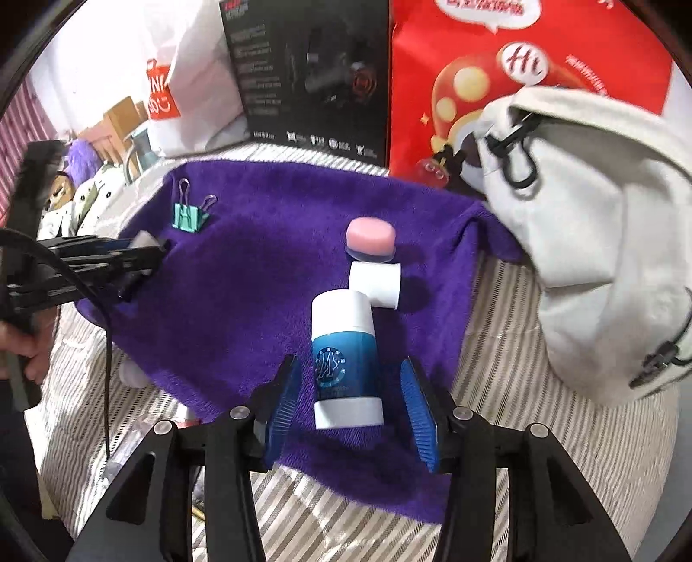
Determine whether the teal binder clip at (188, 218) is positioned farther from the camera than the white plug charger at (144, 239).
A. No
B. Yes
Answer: B
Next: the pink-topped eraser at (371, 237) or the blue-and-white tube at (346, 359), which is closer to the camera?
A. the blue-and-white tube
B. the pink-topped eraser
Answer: A
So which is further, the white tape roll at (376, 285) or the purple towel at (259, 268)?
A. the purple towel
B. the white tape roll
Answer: A
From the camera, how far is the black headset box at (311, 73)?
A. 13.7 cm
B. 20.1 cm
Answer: B
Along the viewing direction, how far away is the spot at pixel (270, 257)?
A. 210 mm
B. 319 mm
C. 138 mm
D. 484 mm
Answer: A
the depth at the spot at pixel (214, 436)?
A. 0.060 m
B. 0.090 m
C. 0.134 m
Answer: A
